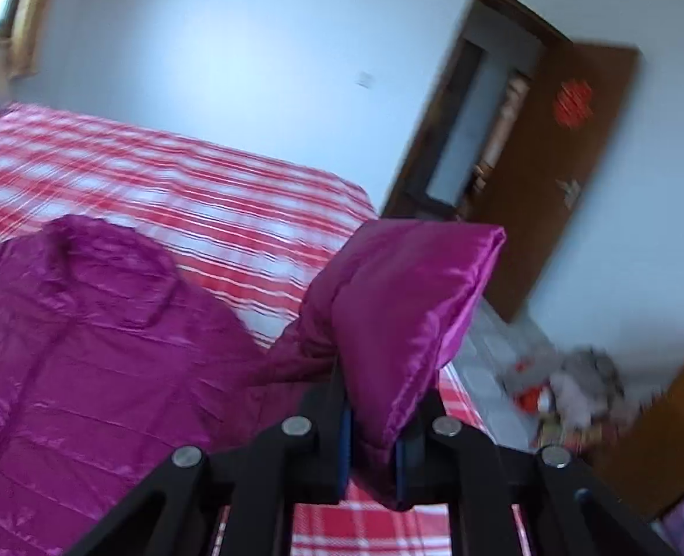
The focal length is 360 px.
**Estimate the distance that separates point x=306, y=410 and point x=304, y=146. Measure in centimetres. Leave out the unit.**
219.4

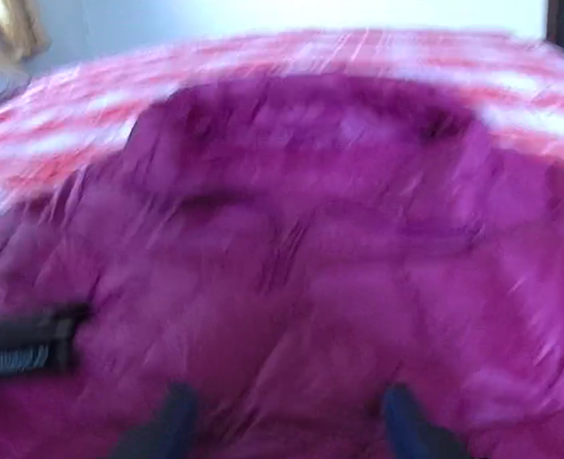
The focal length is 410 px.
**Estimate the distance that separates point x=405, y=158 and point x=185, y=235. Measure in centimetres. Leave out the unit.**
14.7

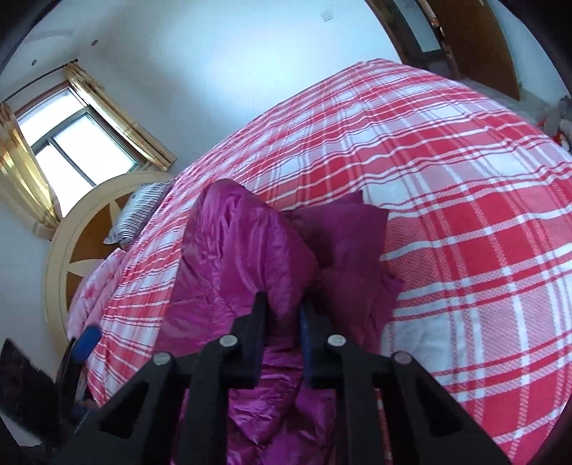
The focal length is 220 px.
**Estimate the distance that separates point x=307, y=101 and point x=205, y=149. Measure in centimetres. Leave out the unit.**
189.6

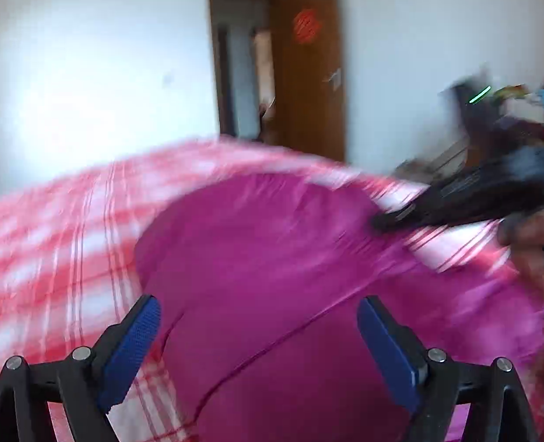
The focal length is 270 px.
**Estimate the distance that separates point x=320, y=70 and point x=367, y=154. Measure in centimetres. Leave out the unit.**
85.6

